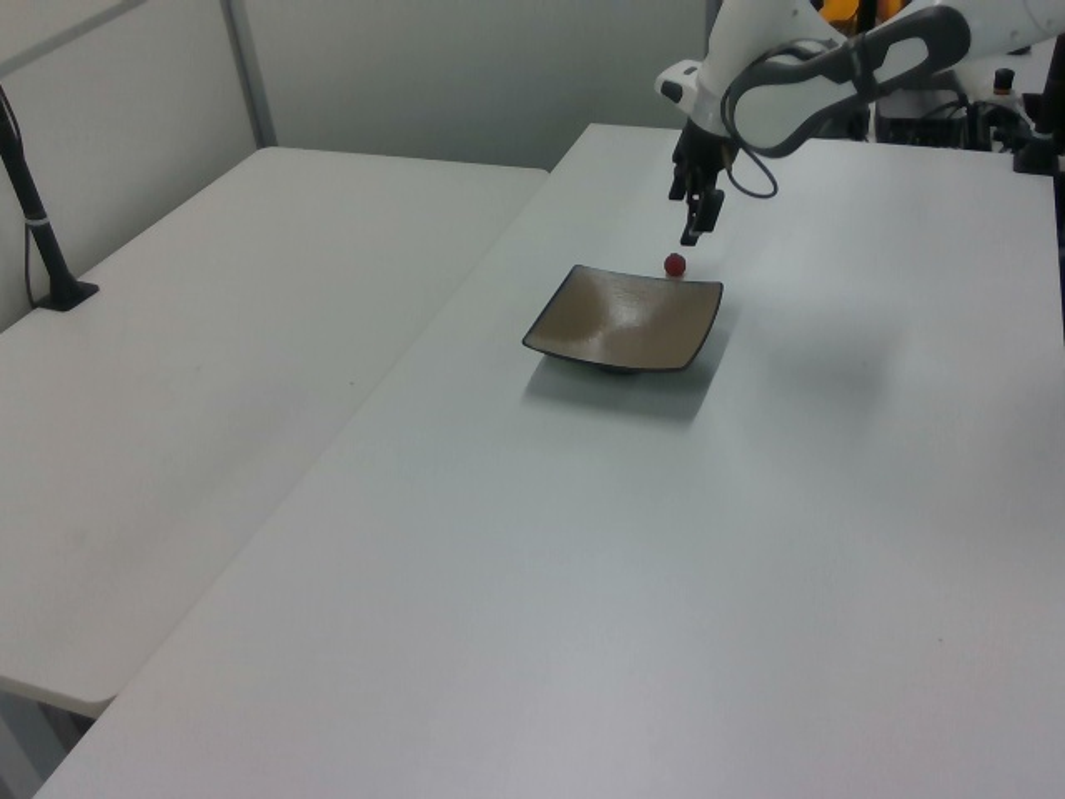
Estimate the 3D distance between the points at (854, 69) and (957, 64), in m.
0.095
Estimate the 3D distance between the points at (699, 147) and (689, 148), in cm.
1.6
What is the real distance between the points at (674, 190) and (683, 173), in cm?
2.9
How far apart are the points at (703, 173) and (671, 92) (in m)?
0.109
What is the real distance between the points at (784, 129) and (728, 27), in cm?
15.6
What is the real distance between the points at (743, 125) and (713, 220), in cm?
21.1
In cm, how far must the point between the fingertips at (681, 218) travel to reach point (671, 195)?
4.4
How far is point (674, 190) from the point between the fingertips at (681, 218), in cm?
4.5
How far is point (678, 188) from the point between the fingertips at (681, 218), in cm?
4.6
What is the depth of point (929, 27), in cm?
95.9
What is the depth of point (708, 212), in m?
1.287
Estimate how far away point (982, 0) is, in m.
0.943
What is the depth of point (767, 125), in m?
1.077
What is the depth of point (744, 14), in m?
1.120
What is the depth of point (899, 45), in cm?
97.9
